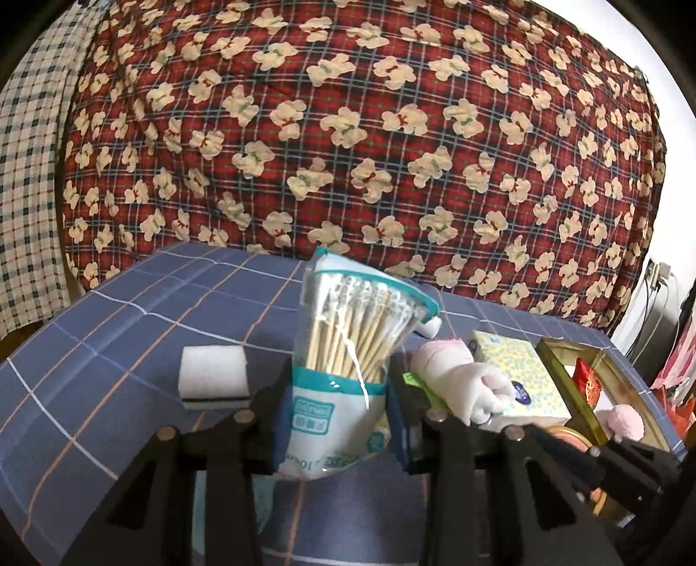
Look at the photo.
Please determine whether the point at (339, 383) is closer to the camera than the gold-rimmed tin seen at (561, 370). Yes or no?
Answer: yes
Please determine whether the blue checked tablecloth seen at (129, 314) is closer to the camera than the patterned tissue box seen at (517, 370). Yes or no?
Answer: no
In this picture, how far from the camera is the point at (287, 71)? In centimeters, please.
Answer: around 33.9 centimeters
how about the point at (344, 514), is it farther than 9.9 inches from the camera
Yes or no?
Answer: no
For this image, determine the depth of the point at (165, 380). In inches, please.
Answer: around 7.3 inches
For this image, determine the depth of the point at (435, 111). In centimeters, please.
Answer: around 36.4 centimeters
